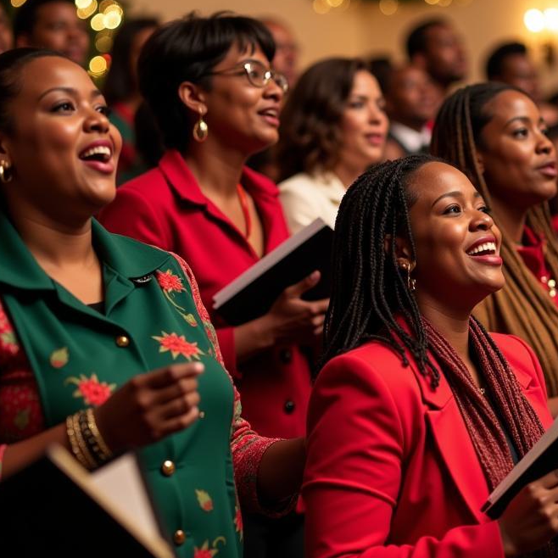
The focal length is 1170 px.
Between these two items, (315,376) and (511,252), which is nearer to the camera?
(315,376)

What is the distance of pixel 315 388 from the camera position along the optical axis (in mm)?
1821

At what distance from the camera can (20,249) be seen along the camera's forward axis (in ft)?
5.74

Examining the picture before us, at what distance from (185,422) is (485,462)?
567mm

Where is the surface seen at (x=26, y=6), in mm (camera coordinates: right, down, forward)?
(-936, -1012, 4344)

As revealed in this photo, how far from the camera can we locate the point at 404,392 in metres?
1.77

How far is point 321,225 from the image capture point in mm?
2318

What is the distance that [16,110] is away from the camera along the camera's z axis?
1.82 m

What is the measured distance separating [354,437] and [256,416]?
901 millimetres

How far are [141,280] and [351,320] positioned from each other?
0.35 m

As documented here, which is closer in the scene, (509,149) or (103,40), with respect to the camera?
(509,149)

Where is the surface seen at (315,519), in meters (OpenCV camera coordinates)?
(0.05, 0.35, 1.73)

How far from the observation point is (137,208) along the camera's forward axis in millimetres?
2647

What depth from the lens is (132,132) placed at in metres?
4.36

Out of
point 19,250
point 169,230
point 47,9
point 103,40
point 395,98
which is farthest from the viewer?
point 103,40

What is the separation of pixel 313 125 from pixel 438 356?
1443 mm

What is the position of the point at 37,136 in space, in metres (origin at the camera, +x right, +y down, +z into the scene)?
(-0.37, -0.22, 1.80)

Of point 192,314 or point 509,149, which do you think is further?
point 509,149

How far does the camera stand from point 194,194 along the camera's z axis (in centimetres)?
272

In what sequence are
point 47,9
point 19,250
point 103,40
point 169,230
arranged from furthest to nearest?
point 103,40 → point 47,9 → point 169,230 → point 19,250

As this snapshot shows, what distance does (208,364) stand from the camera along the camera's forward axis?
1811 millimetres

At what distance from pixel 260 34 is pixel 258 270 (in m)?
0.72

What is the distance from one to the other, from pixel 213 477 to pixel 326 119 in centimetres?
161
